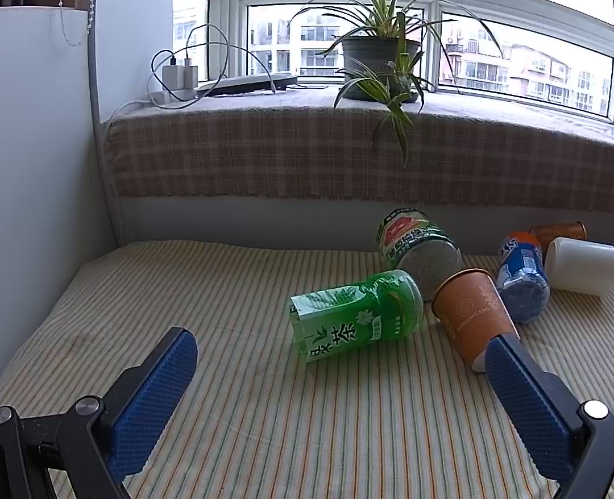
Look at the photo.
**Question:** What depth would a depth sensor at the camera report for the surface at (430, 72)? Tell me briefly.
**Answer:** Approximately 107.5cm.

**Question:** Where along the depth axis is the surface at (157, 309), counting from the camera? Tell me briefly.
**Answer:** Looks like 37.8cm.

**Question:** What distance is the surface at (94, 181) from the camera at? Tell me briefly.
**Answer:** 51.1cm, roughly.

**Question:** Between the surface at (270, 273) and the surface at (279, 242), which is further from where the shot was taken? Tell me briefly.
**Answer:** I'd go with the surface at (279, 242).

